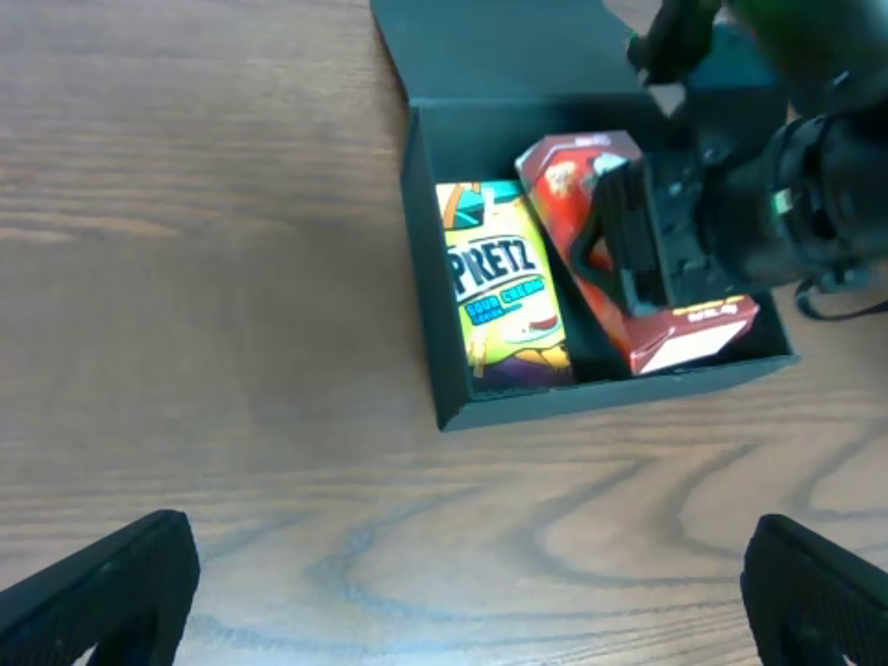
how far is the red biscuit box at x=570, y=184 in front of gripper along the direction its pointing 28.1 cm.
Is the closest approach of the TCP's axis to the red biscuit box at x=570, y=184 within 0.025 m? Nope.
